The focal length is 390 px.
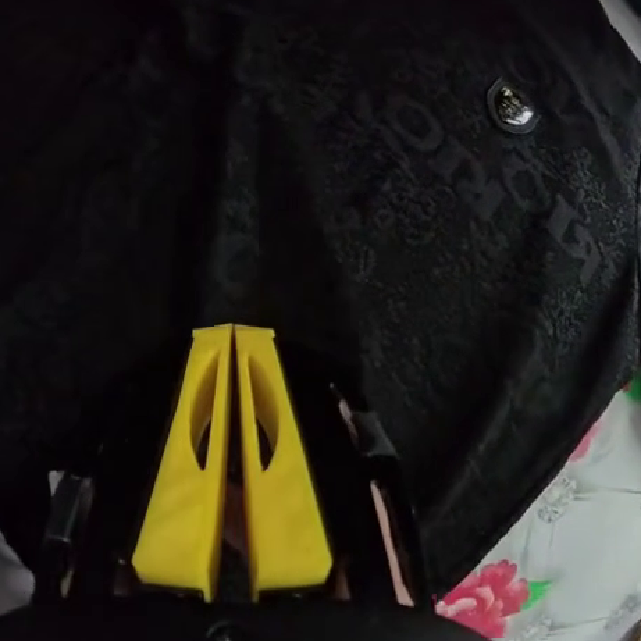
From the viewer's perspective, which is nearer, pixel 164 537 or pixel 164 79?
pixel 164 537

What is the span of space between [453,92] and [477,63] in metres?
0.035

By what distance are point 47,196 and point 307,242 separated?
137 mm

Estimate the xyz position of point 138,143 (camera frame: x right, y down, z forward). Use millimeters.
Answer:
(-88, -92, 172)

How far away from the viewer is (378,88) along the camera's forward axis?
7.87 inches

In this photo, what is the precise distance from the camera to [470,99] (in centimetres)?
21.2

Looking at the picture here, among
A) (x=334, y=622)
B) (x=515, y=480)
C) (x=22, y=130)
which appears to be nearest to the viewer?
(x=334, y=622)

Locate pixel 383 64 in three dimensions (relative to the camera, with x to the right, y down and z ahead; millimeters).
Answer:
(44, -145, 202)

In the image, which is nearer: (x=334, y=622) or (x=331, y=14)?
(x=334, y=622)

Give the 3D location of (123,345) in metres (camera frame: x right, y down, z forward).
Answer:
(-0.093, 0.011, 0.168)

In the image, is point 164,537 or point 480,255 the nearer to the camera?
point 164,537

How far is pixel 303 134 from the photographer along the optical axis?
0.620 ft

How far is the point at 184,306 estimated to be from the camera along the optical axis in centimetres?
17.5

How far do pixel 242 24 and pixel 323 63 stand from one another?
5.1cm

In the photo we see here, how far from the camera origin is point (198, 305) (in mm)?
177

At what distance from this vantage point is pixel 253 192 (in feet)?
0.602

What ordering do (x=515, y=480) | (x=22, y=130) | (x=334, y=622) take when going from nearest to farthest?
(x=334, y=622), (x=22, y=130), (x=515, y=480)

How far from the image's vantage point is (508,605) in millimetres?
211

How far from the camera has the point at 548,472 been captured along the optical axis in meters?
0.209

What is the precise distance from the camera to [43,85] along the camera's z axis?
0.160m

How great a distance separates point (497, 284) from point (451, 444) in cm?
8.6

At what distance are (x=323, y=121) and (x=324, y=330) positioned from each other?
107mm

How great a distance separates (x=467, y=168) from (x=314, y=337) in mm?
127
